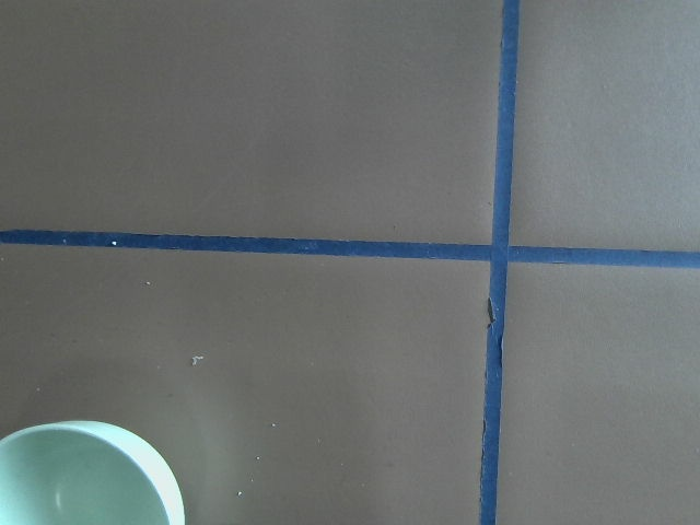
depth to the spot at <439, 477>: 32.3 cm
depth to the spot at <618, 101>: 31.0 cm
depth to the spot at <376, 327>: 32.4 cm
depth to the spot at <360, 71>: 32.1 cm
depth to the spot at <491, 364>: 31.9 cm
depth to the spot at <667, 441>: 31.2 cm
